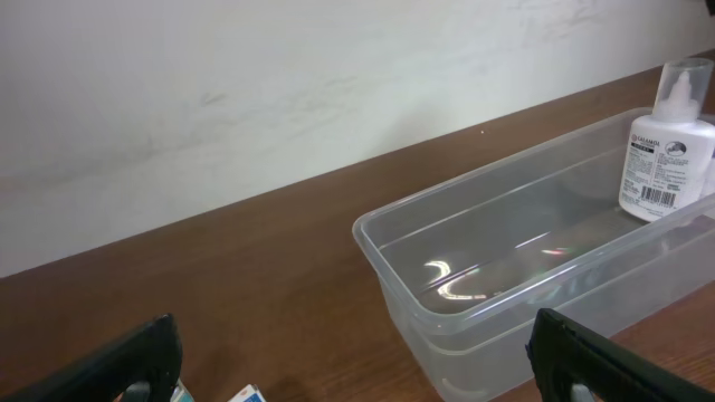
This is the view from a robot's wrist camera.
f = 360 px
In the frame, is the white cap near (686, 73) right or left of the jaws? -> Right
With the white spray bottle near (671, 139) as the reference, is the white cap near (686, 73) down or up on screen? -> Up
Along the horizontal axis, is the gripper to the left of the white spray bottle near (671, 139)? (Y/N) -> Y
